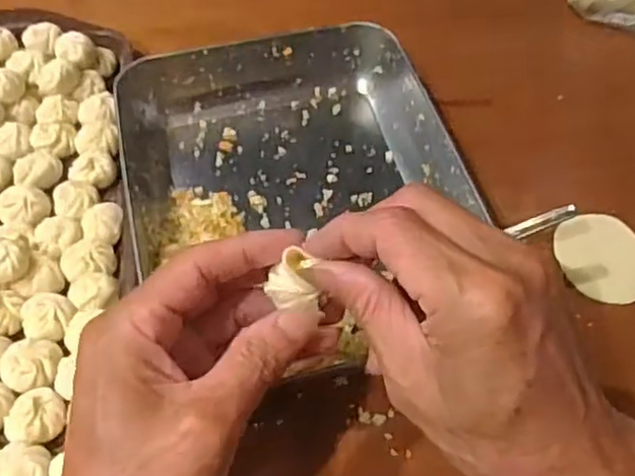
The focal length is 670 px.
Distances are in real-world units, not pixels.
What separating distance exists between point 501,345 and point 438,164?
0.756ft

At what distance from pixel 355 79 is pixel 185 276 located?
0.283 metres

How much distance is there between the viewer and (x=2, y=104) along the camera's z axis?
46.3cm

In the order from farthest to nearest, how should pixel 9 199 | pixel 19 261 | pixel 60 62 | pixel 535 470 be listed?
pixel 60 62 > pixel 9 199 > pixel 19 261 > pixel 535 470

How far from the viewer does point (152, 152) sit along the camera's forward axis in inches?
18.09

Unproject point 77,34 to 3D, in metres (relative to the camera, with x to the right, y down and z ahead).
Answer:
(-0.172, -0.147, 0.496)

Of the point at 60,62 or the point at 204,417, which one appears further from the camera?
the point at 60,62

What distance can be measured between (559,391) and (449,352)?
4.1cm

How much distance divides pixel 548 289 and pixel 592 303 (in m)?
0.197

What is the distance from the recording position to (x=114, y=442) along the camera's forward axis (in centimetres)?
23.7

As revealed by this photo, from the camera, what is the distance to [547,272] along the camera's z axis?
0.764 feet

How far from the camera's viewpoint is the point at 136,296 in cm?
25.7

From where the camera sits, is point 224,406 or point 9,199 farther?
point 9,199

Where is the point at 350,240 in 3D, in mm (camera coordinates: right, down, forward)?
(12, 1, 255)

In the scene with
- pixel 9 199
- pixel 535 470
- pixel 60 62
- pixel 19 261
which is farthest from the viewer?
pixel 60 62

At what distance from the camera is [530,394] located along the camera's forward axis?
22.1 cm

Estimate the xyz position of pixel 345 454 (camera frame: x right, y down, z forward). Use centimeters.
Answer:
(1.5, 11.4, 34.9)

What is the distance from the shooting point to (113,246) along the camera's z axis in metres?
0.411

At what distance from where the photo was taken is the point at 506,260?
23.2 cm

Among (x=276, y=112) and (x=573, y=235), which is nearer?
(x=573, y=235)

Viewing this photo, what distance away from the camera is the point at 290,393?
368mm

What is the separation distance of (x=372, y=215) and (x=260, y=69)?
0.882 ft

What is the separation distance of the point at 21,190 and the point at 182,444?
0.258 meters
